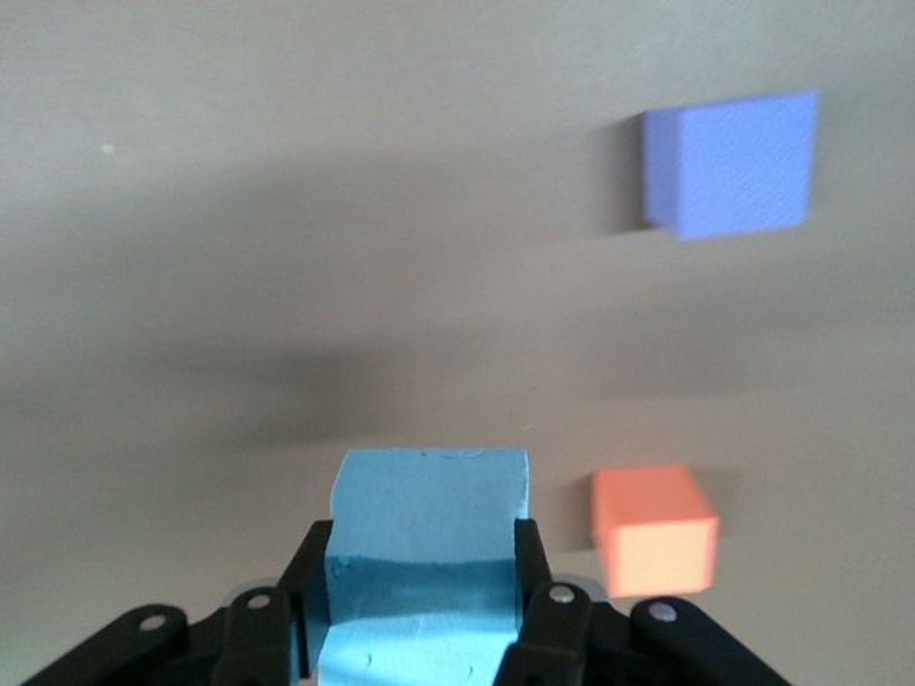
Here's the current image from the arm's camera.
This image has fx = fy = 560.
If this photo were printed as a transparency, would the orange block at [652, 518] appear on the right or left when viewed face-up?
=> Right
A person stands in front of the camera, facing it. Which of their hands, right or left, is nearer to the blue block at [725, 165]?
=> Left
